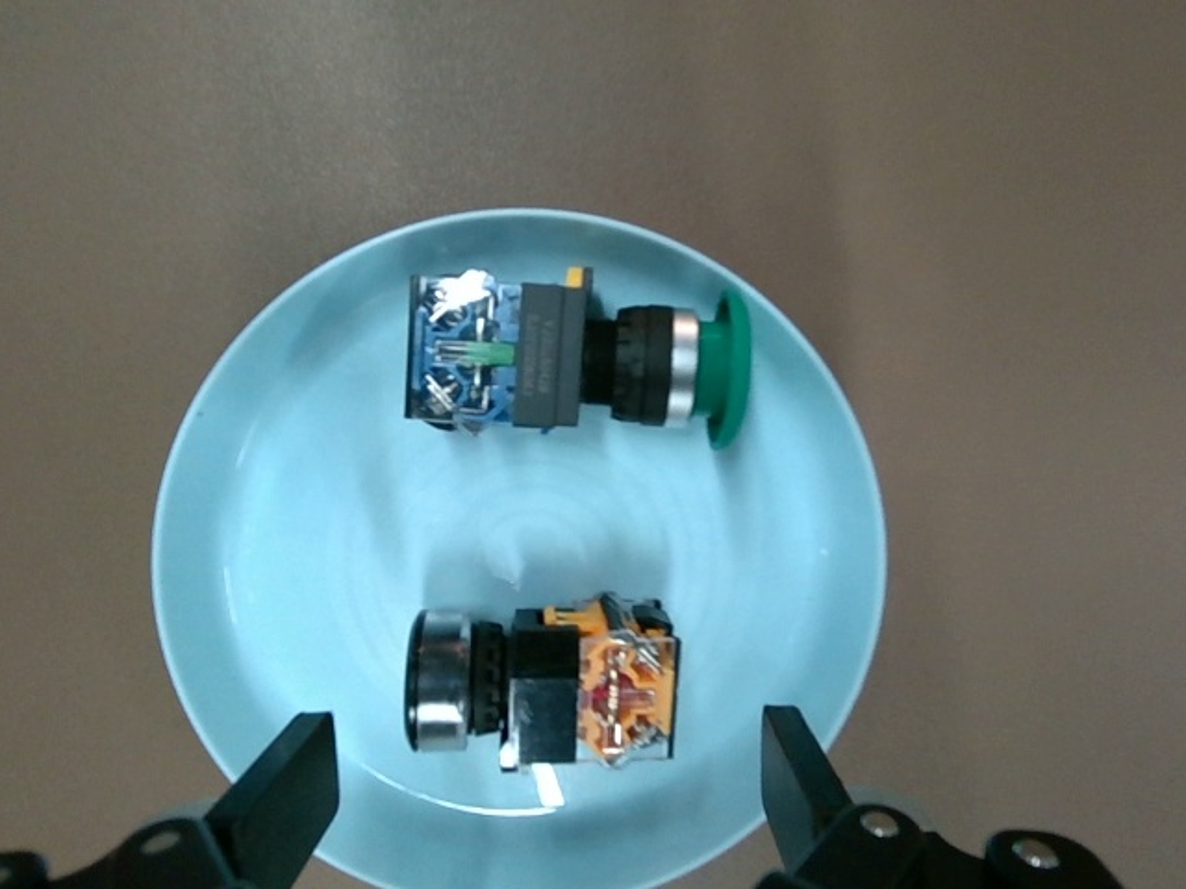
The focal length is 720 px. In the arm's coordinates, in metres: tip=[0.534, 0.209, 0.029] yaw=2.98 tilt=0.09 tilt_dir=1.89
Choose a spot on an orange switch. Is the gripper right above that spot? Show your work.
Orange switch: pixel (549, 688)
Going straight down, the gripper lands at: (554, 700)
Gap right in the picture ≈ -0.001 m
Gap up in the picture ≈ 0.003 m
Picture right, in the arm's axes = (cos(yaw), sin(yaw)) = (cos(2.98), sin(2.98)) = (-0.987, 0.161)
Picture up, in the arm's axes = (-sin(yaw), cos(yaw)) = (-0.161, -0.987)
Move = gap right × picture right + gap up × picture up = -0.001 × (-0.987, 0.161) + 0.003 × (-0.161, -0.987) = (0.001, -0.003) m
Target = tip + move = (0.534, 0.209) + (0.001, -0.003) = (0.535, 0.206) m
Distance to move = √(0.001² + (-0.003)²) = 0.003 m
Lined up (within 0.02 m)? 0.003 < 0.02, so yes
